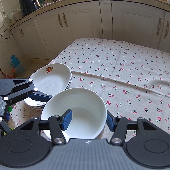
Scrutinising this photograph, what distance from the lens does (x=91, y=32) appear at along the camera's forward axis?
2.460 ft

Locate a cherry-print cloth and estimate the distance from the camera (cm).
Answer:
(130, 73), 31.2 cm

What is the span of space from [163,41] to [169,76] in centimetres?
44.1

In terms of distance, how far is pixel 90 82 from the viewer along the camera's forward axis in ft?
1.033

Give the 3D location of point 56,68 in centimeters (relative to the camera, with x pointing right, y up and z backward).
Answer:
(-10.8, 6.2, -35.1)

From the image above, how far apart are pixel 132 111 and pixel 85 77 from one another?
191 millimetres

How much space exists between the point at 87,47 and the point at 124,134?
1.537ft

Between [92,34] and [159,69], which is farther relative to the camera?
[92,34]

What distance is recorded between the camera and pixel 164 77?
0.267 m

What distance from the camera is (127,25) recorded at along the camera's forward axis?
1.834 feet

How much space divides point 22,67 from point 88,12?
4.452ft

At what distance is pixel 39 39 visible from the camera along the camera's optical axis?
1074 millimetres

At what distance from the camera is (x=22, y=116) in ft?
0.896

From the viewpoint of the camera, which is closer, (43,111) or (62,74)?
(43,111)

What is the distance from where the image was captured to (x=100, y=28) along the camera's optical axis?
689 millimetres

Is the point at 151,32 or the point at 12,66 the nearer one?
the point at 151,32

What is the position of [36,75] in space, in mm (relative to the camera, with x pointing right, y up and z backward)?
(-189, 39, -348)

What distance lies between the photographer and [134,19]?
50.1cm
